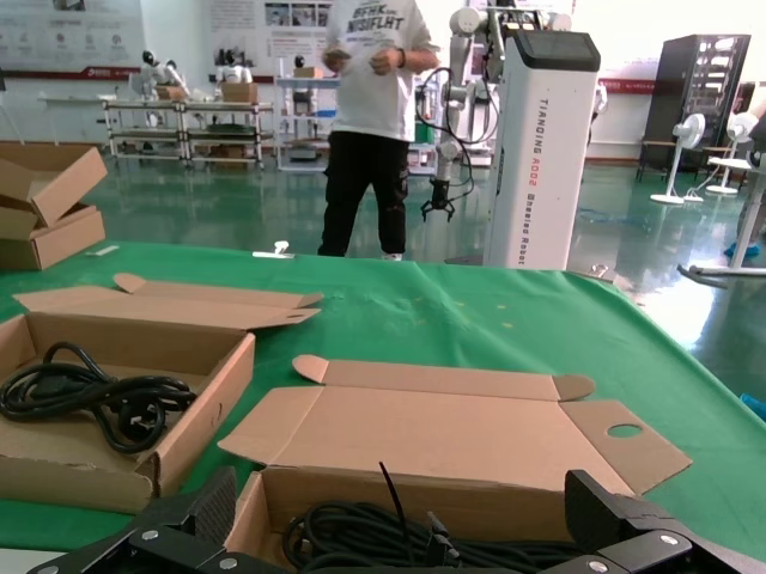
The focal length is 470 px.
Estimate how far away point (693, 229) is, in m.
3.513
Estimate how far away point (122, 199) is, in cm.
389.7
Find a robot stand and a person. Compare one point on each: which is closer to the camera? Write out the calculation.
Robot stand: pixel (539, 142), depth ≈ 144.4 cm
Person: pixel (365, 108), depth ≈ 191.1 cm
Depths: 144.4 < 191.1
Closer to the camera: robot stand
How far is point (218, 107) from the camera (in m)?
4.718
